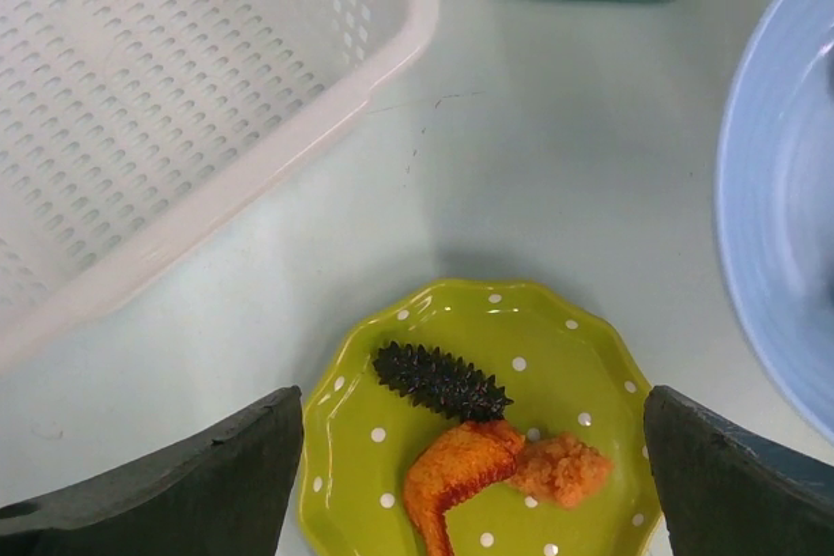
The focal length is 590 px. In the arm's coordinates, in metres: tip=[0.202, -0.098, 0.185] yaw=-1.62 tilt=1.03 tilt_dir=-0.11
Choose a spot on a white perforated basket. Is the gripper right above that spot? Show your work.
White perforated basket: pixel (108, 116)
Where the gripper would land: (449, 412)
Error right in the picture ≈ -0.192 m
Error up in the picture ≈ 0.166 m
Picture right, in the arm's axes = (cos(yaw), sin(yaw)) = (cos(-1.62), sin(-1.62)) = (-0.049, -0.999)
Picture up, in the arm's axes = (-sin(yaw), cos(yaw)) = (0.999, -0.049)
Move = error right × picture right + error up × picture up = -0.192 × (-0.049, -0.999) + 0.166 × (0.999, -0.049) = (0.175, 0.184) m
Target = tip + move = (0.202, -0.098) + (0.175, 0.184) = (0.377, 0.086) m
Distance to move = √(0.175² + 0.184²) = 0.254 m
Lined up (within 0.02 m)? 0.254 ≥ 0.02, so no
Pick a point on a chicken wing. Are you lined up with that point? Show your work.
Chicken wing: pixel (464, 462)
Where the gripper would land: (449, 412)
Error right in the picture ≈ 0.006 m
Error up in the picture ≈ -0.025 m
Picture right, in the arm's axes = (cos(yaw), sin(yaw)) = (cos(-1.62), sin(-1.62)) = (-0.049, -0.999)
Picture up, in the arm's axes = (-sin(yaw), cos(yaw)) = (0.999, -0.049)
Move = error right × picture right + error up × picture up = 0.006 × (-0.049, -0.999) + (-0.025) × (0.999, -0.049) = (-0.025, -0.005) m
Target = tip + move = (0.202, -0.098) + (-0.025, -0.005) = (0.177, -0.103) m
Distance to move = √((-0.025)² + (-0.005)²) = 0.025 m
Lined up (within 0.02 m)? 0.025 ≥ 0.02, so no
